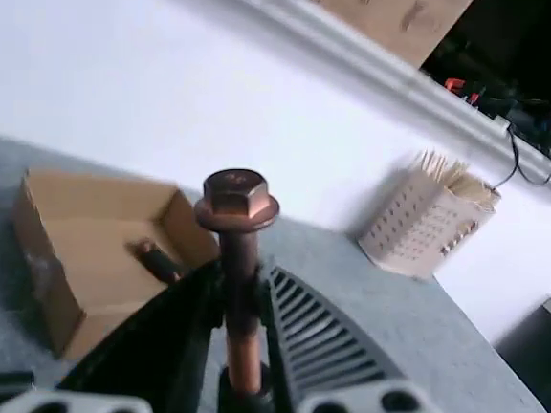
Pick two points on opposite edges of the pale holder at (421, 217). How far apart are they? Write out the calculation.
True size ≈ 16.1 cm
Edge pixels: (390, 271), (452, 193)
Apparent size = √((452 − 390)² + (271 − 193)²) = 100 px
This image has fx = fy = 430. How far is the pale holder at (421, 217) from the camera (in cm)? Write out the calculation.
Distance = focal length × true size / apparent size = 430 × 16.1 / 100 = 69.2 cm
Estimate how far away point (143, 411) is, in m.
0.073
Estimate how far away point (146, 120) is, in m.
0.496
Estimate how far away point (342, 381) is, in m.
0.081
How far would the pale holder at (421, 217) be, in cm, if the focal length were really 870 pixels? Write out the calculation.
Distance = focal length × true size / apparent size = 870 × 16.1 / 100 = 140.1 cm
